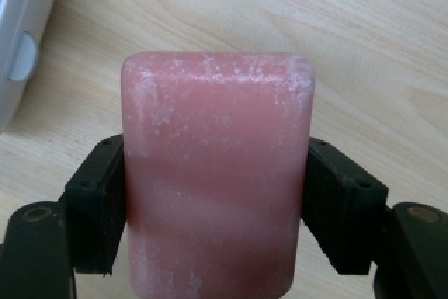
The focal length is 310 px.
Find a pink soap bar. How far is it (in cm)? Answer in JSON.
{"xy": [216, 105], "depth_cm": 7.7}
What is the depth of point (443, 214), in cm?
6.6
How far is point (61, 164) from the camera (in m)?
0.178
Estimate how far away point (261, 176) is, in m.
0.082
